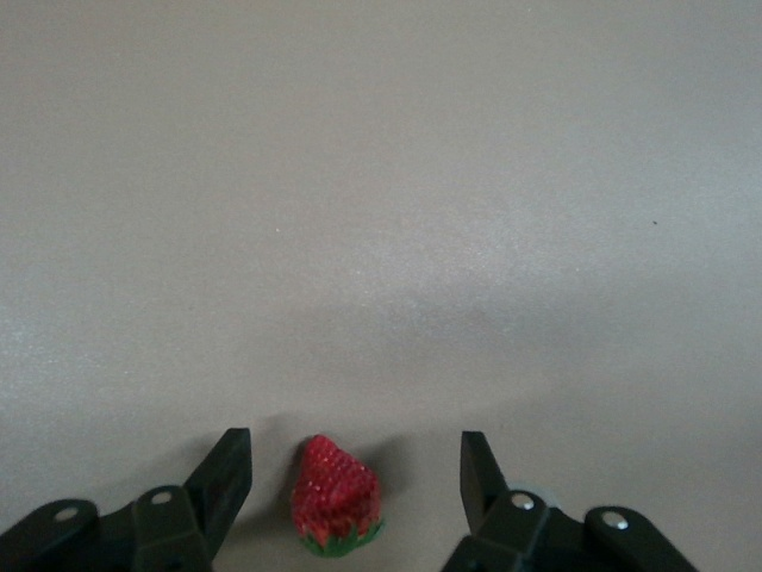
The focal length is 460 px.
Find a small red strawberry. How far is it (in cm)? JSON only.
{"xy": [336, 498], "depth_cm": 14.7}
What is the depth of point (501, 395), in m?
0.192
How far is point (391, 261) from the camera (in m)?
0.187
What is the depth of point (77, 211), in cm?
16.0
